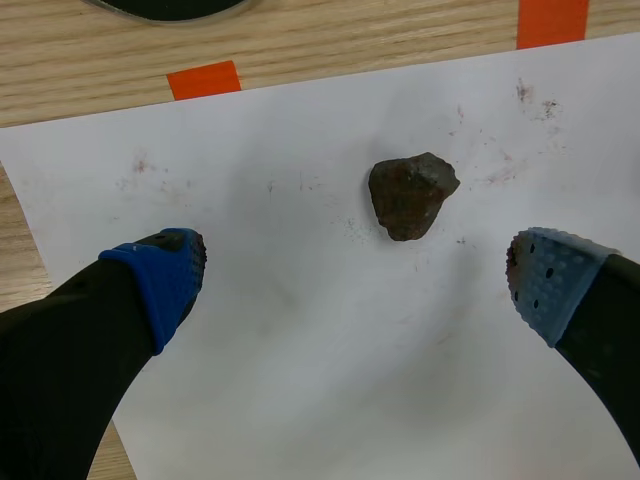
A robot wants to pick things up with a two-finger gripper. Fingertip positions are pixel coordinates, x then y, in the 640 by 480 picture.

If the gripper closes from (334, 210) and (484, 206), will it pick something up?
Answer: Yes

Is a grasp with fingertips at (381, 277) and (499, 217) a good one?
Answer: No

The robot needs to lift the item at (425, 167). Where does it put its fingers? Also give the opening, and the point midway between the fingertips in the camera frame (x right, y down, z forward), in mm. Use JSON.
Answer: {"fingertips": [[351, 247], [468, 132]], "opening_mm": 51, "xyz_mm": [27, -17, 125]}

